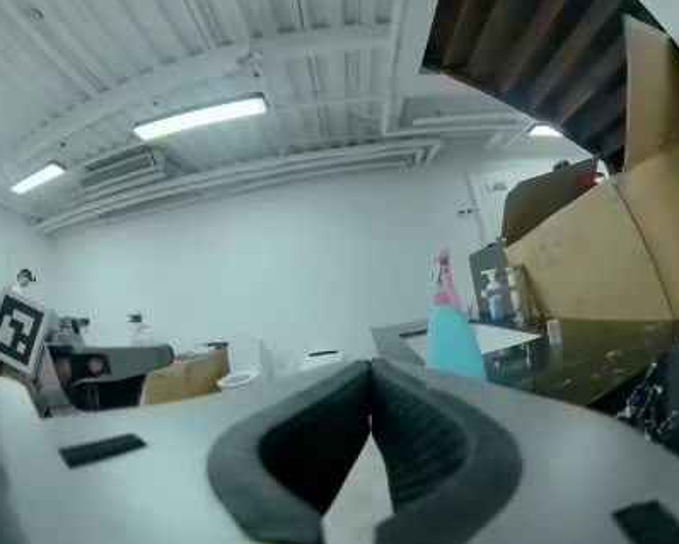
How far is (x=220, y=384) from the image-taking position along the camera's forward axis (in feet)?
7.50

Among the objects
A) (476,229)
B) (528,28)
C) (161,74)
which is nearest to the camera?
(528,28)

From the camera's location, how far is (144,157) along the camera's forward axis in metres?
2.31

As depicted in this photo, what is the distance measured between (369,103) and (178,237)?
8.935ft

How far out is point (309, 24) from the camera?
4.404 ft

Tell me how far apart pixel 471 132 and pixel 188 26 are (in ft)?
9.40

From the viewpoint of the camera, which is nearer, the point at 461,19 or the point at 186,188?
the point at 461,19

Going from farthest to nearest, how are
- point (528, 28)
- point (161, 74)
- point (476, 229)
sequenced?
point (476, 229) → point (161, 74) → point (528, 28)

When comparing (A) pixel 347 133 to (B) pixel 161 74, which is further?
(A) pixel 347 133

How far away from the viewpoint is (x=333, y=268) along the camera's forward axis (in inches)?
111.04

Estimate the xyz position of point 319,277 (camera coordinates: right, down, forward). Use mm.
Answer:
(-215, 58, 2823)

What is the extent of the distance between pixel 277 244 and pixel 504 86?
8.844ft

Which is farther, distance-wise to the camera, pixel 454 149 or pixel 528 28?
pixel 454 149

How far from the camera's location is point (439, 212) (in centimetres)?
277.9

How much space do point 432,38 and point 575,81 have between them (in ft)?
3.78

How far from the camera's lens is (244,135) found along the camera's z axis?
2503 mm

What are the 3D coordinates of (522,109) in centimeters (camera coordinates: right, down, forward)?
(145.8, -128.0, 150.5)

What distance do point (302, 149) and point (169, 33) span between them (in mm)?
1794

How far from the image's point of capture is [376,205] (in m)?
2.85

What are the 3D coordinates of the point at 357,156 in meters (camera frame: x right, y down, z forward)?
(0.175, -1.233, 2.563)

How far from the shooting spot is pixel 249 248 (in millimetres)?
2904

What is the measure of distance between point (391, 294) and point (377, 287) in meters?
0.17

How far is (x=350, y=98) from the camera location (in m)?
2.02
